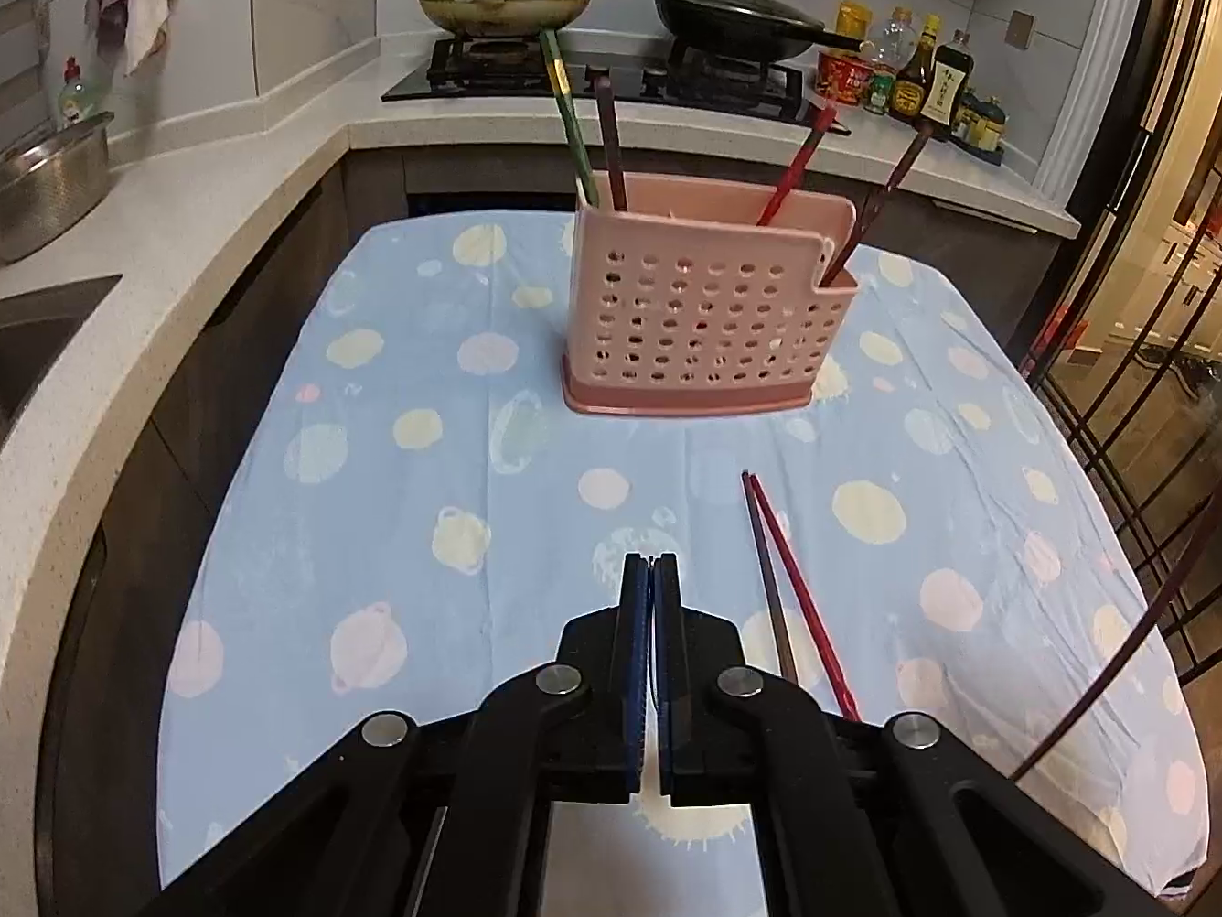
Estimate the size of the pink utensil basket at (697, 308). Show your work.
Actual size ≈ 15.9 cm
Opposite edges: (702, 416), (723, 181)
Apparent size = √((723 − 702)² + (416 − 181)²) = 236 px
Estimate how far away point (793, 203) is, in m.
0.35
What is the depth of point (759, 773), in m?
0.06
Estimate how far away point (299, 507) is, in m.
0.29
